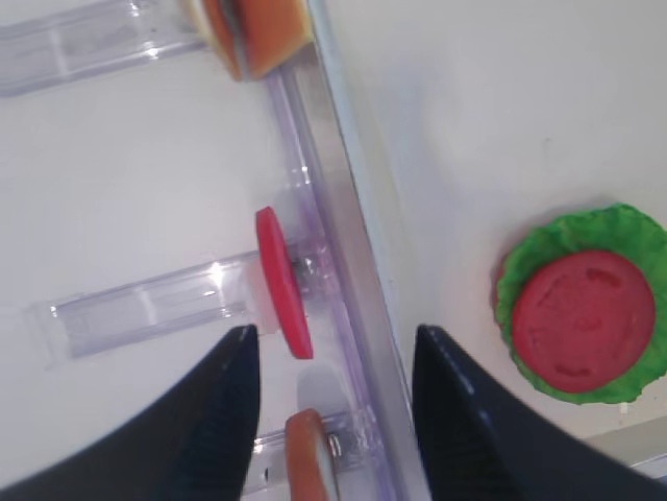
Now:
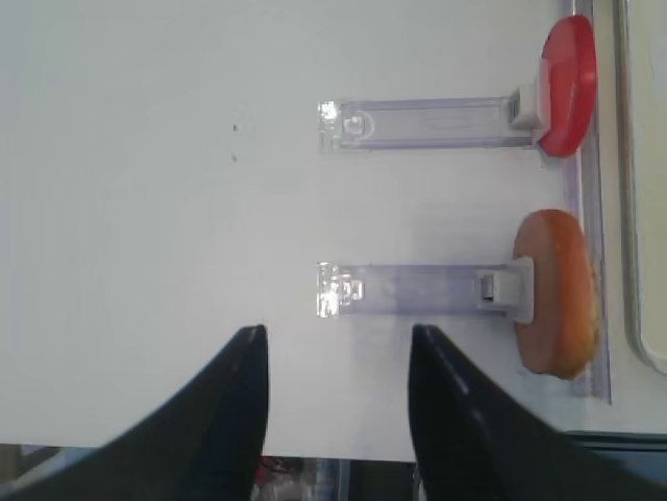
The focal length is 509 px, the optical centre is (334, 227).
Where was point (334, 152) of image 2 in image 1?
[73, 362]
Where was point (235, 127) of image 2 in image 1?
out of view
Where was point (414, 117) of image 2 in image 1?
[154, 299]
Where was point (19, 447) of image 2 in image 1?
out of view
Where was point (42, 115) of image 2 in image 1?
out of view
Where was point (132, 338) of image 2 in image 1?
out of view
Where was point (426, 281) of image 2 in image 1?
hidden
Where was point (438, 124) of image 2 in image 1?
[184, 301]
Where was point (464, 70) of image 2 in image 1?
[195, 234]
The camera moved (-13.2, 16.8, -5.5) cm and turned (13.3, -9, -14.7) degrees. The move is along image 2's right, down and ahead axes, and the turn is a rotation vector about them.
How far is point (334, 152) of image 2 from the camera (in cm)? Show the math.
In image 1: (73, 362)
Lens distortion: small
With the camera's turn undone = (73, 362) rotated by (-13.3, 9, 14.7) degrees = (112, 419)
Disparity in y = 419 - 152 = 267 px
Pixels from centre = 419 - 227 = 192 px
Depth = (focal length × move down - pixels from centre × move ahead) / disparity = (509 × 16.8 - 192 × (-5.5)) / 267 = (8551.2 - (-1056)) / 267 = 9607.2 / 267 = 36.0 cm
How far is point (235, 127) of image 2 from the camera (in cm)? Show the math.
In image 1: out of view, so can't triangulate
Depth ≈ 37.0 cm
